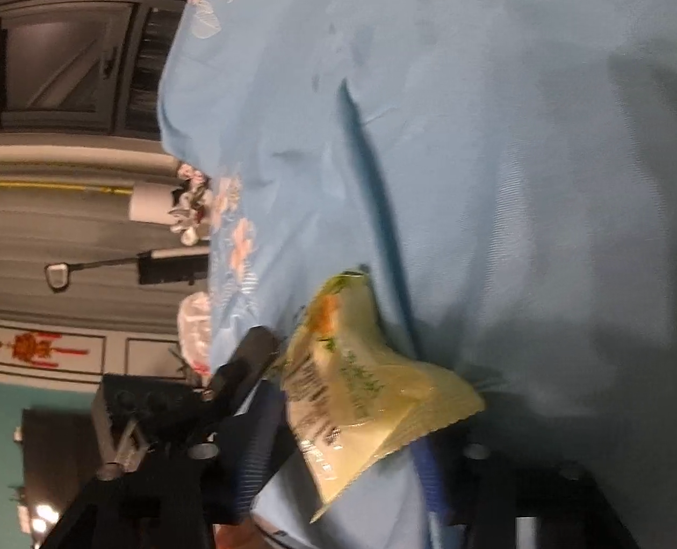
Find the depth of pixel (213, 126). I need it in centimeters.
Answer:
I'd say 60.1 centimeters.
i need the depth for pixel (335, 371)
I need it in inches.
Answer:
The depth is 4.6 inches.
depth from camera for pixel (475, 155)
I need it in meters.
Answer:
Somewhere near 0.103 meters.
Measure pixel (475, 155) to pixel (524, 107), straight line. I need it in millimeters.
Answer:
The distance is about 26 millimeters.
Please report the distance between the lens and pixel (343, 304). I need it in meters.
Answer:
The depth is 0.133 meters.
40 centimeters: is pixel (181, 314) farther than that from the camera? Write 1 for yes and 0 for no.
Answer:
1
